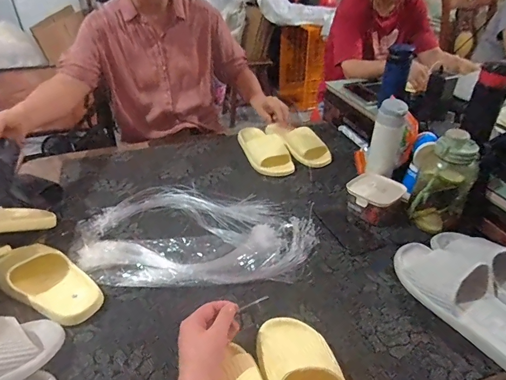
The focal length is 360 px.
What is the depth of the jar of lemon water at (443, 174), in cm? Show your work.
Edge pixels: (450, 128), (439, 232)
Physical size ≈ 22.0 cm
Size in the image = √((450 − 439)² + (232 − 128)²) = 105 px
Distance = focal length × physical size / size in the image = 360 × 22.0 / 105 = 75.4 cm
